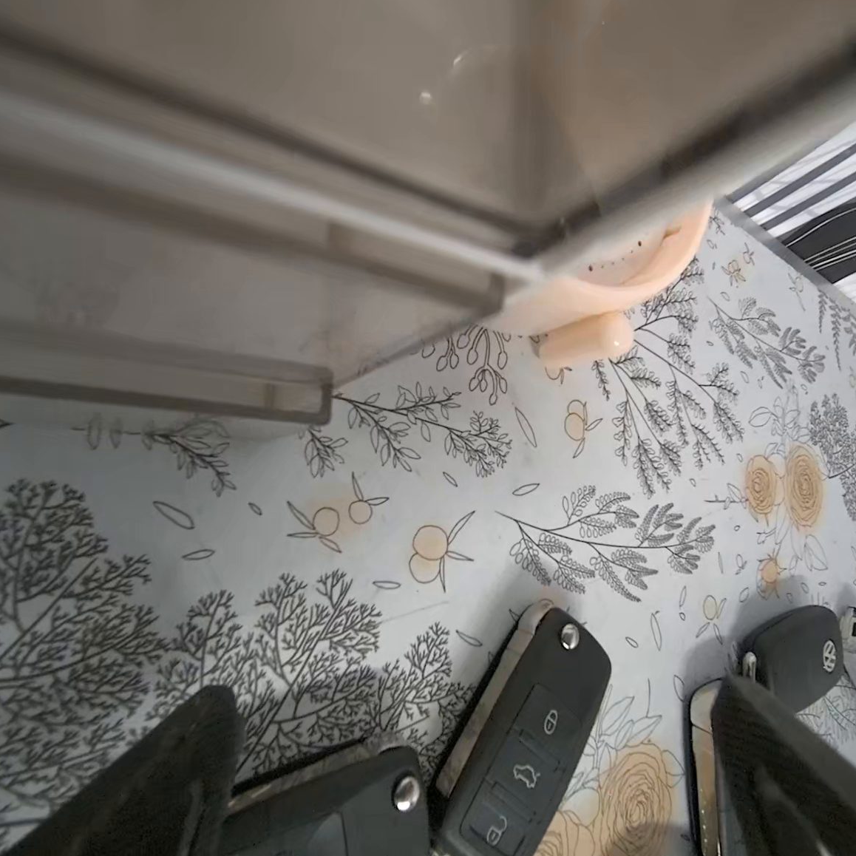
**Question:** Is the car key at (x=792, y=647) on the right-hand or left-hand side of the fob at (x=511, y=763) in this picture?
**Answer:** right

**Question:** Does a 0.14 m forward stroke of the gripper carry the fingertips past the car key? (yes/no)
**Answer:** yes

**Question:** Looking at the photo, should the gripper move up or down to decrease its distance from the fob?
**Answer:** down

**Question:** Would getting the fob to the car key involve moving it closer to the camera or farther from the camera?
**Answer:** farther

